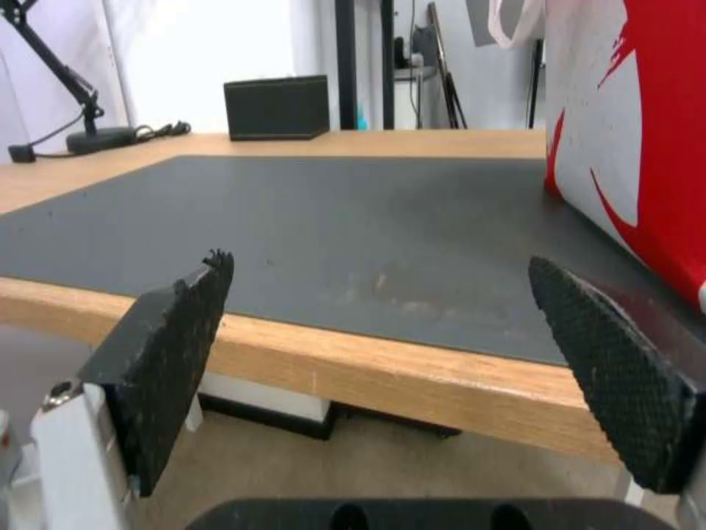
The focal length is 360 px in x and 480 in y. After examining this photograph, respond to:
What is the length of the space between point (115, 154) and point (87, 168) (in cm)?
9.3

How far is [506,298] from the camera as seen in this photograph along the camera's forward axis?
0.786 ft

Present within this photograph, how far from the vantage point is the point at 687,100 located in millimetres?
173

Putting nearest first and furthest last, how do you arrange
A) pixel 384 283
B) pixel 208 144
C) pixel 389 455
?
pixel 384 283, pixel 208 144, pixel 389 455

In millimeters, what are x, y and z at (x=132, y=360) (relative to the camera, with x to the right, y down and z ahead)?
(-46, 15, 75)

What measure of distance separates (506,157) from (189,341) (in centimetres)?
53.2

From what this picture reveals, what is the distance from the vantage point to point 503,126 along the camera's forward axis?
2.882m

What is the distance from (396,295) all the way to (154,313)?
0.182m

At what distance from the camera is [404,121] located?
74.95 inches

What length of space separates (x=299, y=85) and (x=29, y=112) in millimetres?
961

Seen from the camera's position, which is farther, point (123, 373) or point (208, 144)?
point (208, 144)

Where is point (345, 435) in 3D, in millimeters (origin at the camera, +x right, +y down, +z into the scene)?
(-28, 434, 1203)

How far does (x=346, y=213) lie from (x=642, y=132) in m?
0.253

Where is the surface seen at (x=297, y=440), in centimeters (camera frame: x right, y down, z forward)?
(-18.8, 44.7, 120.1)

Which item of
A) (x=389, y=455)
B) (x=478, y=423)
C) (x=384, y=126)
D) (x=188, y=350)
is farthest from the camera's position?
(x=384, y=126)

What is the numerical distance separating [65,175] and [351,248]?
0.614m

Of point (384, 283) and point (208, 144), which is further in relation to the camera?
point (208, 144)

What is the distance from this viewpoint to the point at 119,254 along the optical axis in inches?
13.39

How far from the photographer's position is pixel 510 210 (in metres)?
0.358

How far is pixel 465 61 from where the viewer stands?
9.262 ft

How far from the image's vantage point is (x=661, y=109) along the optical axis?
185 mm

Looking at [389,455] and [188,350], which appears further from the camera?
[389,455]

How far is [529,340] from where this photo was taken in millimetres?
206
